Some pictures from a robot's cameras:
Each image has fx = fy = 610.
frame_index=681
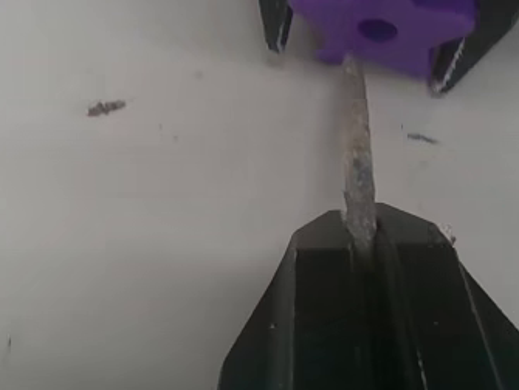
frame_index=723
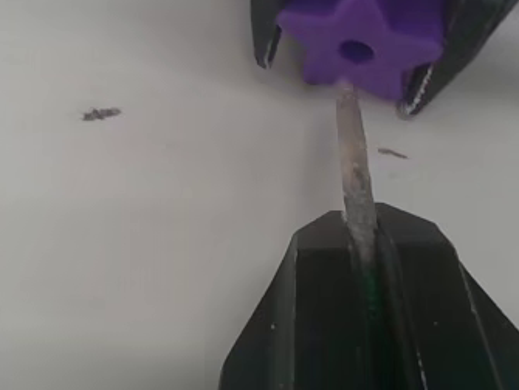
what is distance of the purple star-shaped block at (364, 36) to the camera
113 mm.

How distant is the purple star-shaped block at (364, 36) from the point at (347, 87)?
17 mm.

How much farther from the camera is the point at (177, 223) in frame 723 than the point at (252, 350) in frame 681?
48 mm.

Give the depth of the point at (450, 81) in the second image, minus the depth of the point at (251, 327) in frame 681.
50 mm.

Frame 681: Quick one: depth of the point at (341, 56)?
116 mm.

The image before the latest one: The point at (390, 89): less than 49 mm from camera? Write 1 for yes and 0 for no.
0

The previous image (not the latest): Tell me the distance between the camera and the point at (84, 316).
105 mm.

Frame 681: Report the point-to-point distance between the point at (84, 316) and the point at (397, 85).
71 mm.

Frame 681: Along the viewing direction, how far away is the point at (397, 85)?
118 mm.

